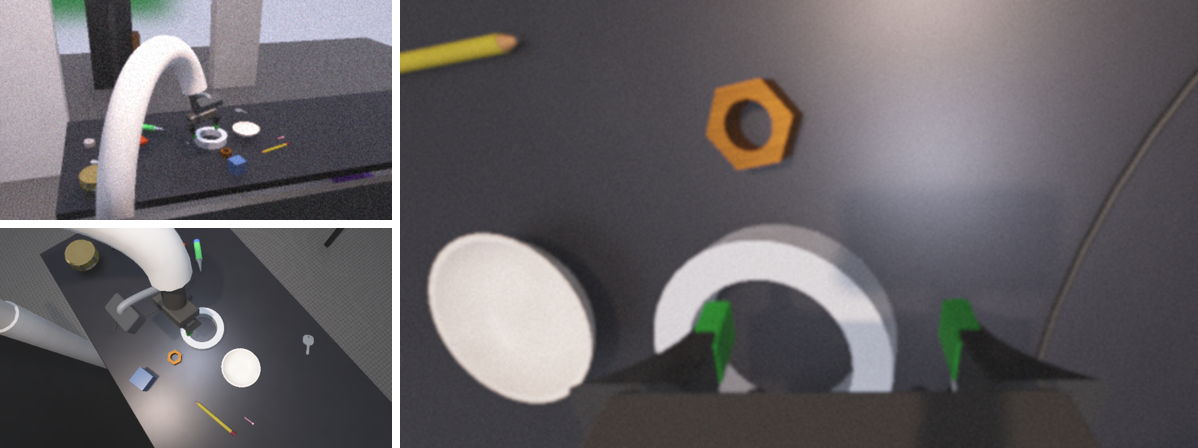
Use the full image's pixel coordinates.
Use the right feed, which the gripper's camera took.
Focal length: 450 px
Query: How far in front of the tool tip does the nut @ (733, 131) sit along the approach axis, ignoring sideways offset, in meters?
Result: 0.066 m.
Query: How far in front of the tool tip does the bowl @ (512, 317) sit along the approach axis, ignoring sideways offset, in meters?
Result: 0.079 m.
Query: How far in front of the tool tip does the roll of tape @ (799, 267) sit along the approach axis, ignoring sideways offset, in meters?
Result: 0.036 m.
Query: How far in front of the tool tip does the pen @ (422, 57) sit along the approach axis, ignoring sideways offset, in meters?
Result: 0.102 m.
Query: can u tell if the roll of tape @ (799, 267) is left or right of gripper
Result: Left.
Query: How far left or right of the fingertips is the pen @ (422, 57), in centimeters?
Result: Left: 19.0 cm.
